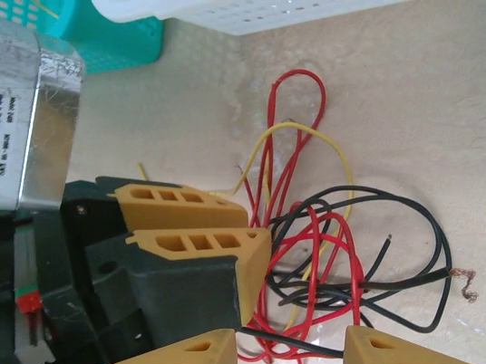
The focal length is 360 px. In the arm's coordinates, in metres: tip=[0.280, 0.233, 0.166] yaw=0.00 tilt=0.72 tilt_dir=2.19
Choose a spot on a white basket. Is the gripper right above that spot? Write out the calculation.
White basket: pixel (242, 17)
Going straight down, the gripper lands at: (398, 289)
Offset right in the image: about -0.091 m
Offset up in the image: about 0.184 m
Image right, in the arm's axes = (cos(yaw), sin(yaw)) = (cos(0.00), sin(0.00)) = (1.000, 0.000)
Image up, in the arm's axes = (-sin(yaw), cos(yaw)) = (0.000, 1.000)
Move = offset right * image right + offset up * image up = -0.091 * (1.000, 0.000) + 0.184 * (0.000, 1.000) = (-0.091, 0.184) m
Goal = tip + move = (0.280, 0.233) + (-0.091, 0.184) = (0.189, 0.417) m
Length of the move = sqrt((-0.091)^2 + 0.184^2) = 0.205 m
Lined up (within 0.02 m)? 0.205 >= 0.02, so no
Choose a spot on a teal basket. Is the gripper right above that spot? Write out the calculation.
Teal basket: pixel (110, 45)
Going straight down, the gripper lands at: (398, 289)
Offset right in the image: about -0.211 m
Offset up in the image: about 0.189 m
Image right, in the arm's axes = (cos(yaw), sin(yaw)) = (cos(0.00), sin(0.00)) = (1.000, 0.000)
Image up, in the arm's axes = (-sin(yaw), cos(yaw)) = (0.000, 1.000)
Move = offset right * image right + offset up * image up = -0.211 * (1.000, 0.000) + 0.189 * (0.000, 1.000) = (-0.211, 0.189) m
Goal = tip + move = (0.280, 0.233) + (-0.211, 0.189) = (0.069, 0.422) m
Length of the move = sqrt((-0.211)^2 + 0.189^2) = 0.283 m
Lined up (within 0.02 m)? 0.283 >= 0.02, so no
